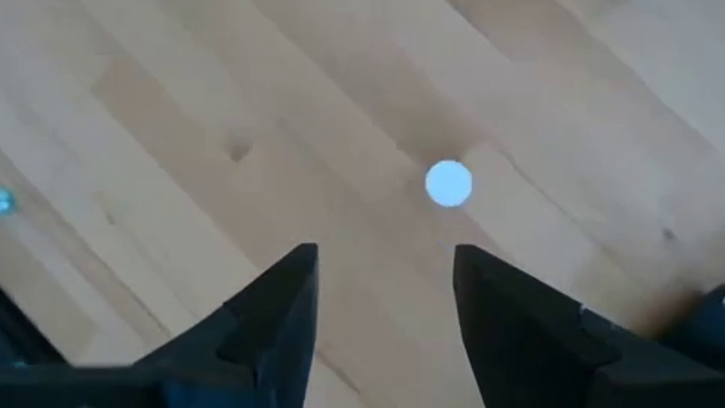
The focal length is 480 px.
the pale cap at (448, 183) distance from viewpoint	10.9 inches
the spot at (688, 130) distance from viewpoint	12.2 inches
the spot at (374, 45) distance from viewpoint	13.1 inches
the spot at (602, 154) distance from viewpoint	12.6 inches
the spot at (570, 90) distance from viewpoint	12.5 inches
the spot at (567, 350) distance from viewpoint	2.7 inches
